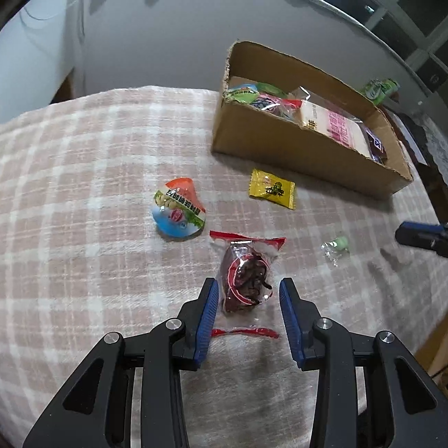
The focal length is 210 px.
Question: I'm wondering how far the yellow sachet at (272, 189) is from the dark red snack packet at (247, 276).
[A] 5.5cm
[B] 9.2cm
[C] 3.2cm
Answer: [B]

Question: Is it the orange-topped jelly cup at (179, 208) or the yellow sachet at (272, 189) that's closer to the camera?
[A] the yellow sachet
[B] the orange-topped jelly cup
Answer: [B]

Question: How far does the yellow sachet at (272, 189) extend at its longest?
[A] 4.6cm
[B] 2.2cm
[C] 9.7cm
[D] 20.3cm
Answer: [A]

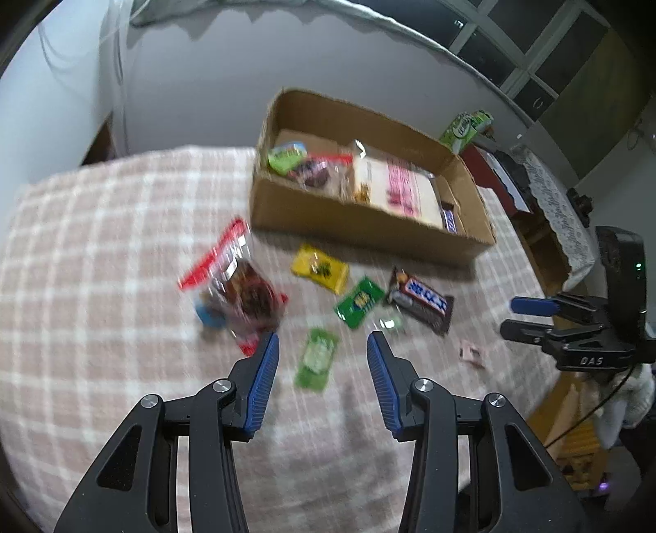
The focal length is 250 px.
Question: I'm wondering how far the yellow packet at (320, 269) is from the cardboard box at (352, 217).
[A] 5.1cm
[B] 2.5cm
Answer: [A]

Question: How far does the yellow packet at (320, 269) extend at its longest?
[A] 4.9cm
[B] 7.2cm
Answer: [A]

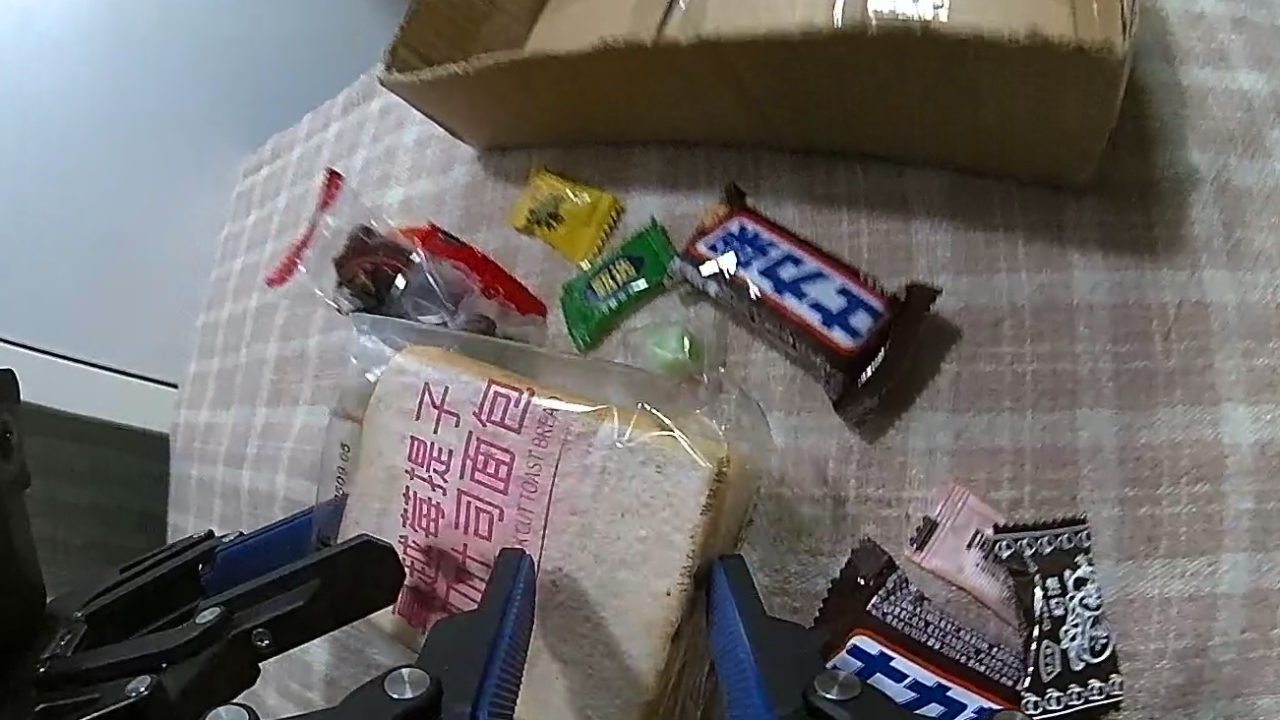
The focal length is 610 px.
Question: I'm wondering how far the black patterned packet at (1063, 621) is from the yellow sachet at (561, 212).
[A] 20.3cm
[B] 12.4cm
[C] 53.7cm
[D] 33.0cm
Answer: [A]

